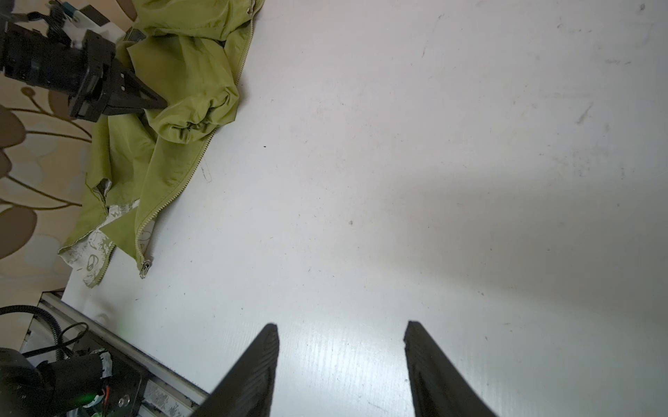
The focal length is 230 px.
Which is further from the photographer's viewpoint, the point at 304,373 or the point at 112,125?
the point at 112,125

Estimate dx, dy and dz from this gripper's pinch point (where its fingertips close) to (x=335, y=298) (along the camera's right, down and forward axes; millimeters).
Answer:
(-6, 48, 164)

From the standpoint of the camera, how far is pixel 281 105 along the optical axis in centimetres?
36.7

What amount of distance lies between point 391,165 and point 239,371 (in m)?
0.238

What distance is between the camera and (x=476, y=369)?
0.197 meters

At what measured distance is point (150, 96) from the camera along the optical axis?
404 mm

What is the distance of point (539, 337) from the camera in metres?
0.187

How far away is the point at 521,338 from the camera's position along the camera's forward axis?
19.1 centimetres

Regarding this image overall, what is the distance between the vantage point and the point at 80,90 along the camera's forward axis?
31.6 centimetres

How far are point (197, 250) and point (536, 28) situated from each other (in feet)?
1.658

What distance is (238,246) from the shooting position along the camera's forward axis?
0.329 metres

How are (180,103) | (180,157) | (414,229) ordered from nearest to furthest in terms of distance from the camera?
1. (414,229)
2. (180,103)
3. (180,157)

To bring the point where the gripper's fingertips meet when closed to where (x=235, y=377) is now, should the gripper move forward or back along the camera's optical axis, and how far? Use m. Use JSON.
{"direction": "back", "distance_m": 0.029}

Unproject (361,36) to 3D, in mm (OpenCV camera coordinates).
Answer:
(27, -227, 339)

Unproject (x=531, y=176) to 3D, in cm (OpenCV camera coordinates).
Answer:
(17.4, -2.3, 21.6)

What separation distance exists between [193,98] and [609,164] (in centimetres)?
52.5

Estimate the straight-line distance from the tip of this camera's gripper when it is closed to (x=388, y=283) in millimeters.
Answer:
157

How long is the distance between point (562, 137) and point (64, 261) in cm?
85.3

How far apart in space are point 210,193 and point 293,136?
0.169 m

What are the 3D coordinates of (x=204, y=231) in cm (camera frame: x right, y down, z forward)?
(-21.5, 4.1, 36.4)

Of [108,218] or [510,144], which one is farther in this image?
[108,218]

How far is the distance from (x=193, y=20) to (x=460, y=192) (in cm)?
52.8

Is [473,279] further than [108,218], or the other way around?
[108,218]

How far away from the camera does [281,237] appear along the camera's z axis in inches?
12.01

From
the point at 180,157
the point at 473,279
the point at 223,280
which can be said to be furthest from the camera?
the point at 180,157

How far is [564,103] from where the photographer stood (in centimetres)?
22.0

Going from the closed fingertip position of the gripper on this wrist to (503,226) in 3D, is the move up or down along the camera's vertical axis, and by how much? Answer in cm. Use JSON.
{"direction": "up", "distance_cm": 3.0}
